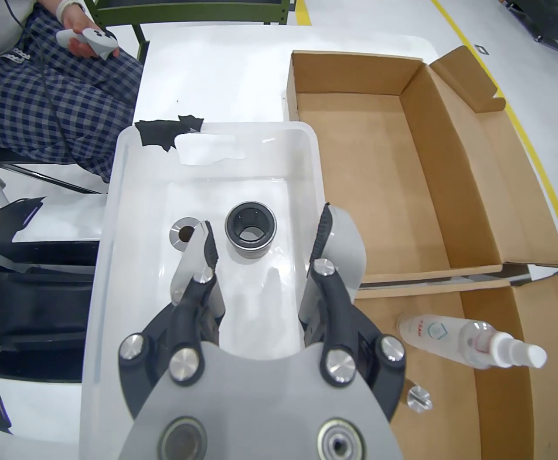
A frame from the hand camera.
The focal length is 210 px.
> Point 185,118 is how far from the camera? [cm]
20.1
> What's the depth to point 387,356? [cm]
6.4
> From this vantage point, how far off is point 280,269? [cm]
26.6
